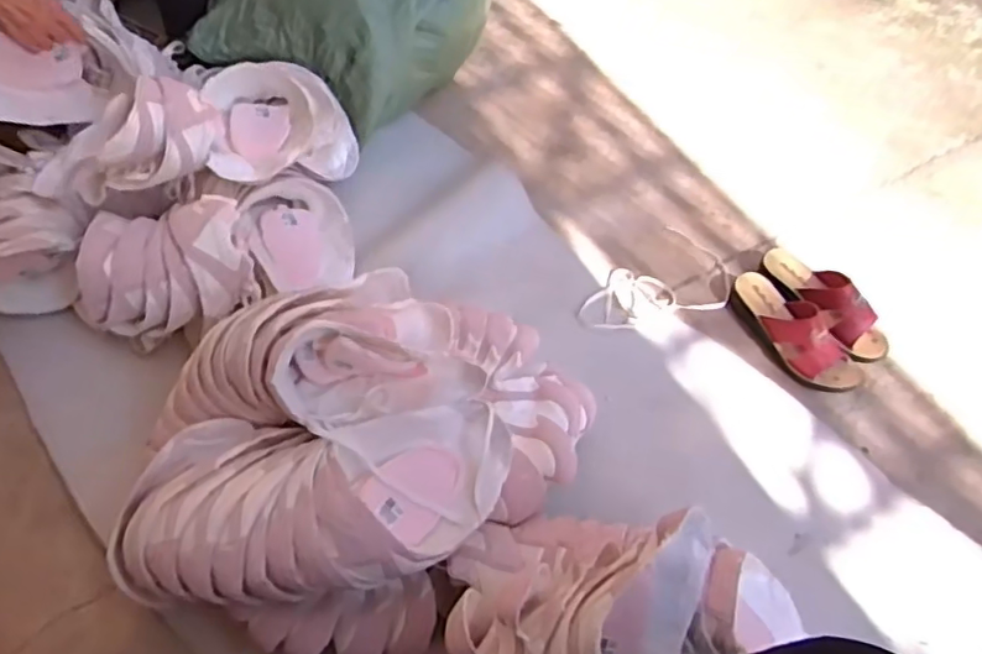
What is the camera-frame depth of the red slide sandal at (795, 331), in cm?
105.8
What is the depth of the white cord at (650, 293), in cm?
112.3
